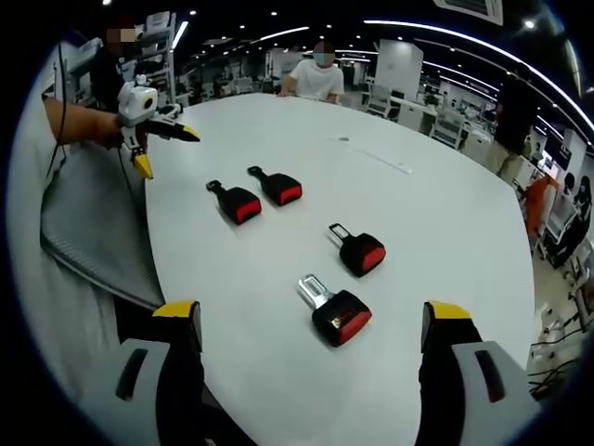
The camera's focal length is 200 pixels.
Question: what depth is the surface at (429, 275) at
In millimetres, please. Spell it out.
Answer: two hundred sixty-five millimetres

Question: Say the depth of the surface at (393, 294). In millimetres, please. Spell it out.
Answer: two hundred forty millimetres

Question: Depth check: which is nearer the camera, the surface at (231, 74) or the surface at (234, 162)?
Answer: the surface at (234, 162)

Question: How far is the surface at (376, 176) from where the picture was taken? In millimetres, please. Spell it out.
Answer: five hundred four millimetres

